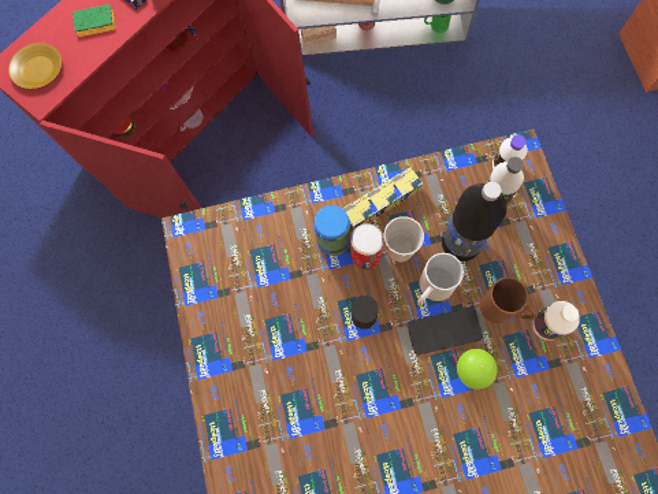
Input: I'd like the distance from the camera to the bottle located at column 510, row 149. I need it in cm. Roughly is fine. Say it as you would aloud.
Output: One hundred twenty-five centimetres
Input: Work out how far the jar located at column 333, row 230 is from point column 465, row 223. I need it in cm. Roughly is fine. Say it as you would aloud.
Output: Twenty-six centimetres
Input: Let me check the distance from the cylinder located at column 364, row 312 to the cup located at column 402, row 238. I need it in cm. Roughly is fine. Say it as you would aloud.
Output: Twenty-one centimetres
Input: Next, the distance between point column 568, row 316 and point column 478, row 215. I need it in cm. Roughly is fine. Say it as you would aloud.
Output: Twenty-seven centimetres
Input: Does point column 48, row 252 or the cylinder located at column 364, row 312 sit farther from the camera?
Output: Point column 48, row 252
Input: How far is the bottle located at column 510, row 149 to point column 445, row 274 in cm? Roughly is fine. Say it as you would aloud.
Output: Thirty centimetres
